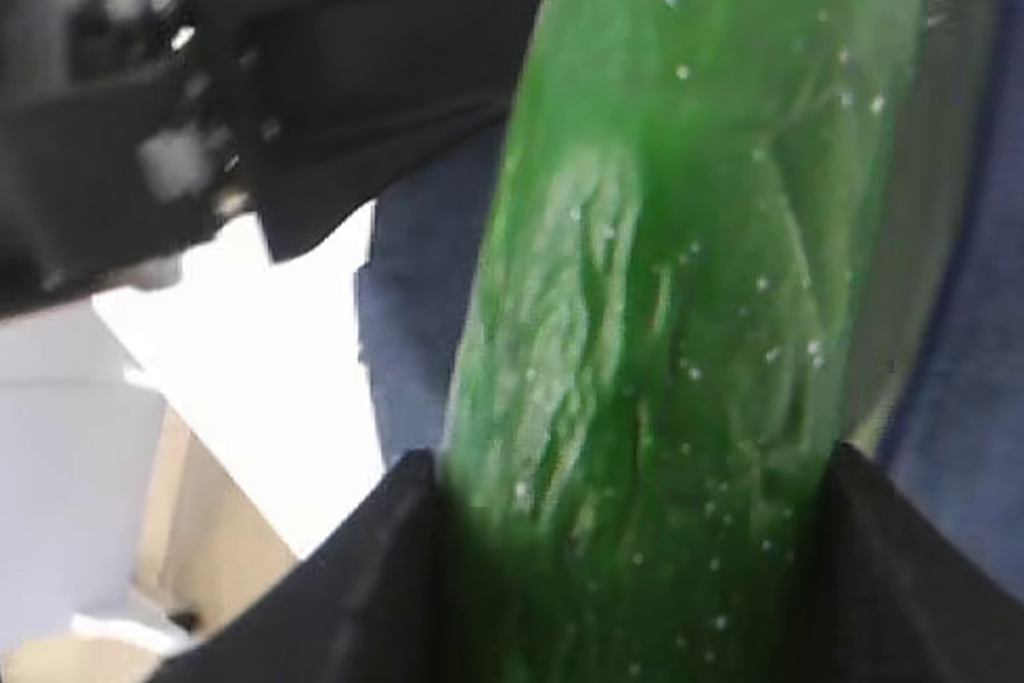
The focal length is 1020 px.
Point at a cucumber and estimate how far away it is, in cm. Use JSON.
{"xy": [648, 397], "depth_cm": 9.2}
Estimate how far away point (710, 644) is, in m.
0.097
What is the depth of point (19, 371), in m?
1.396
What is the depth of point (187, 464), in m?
1.612
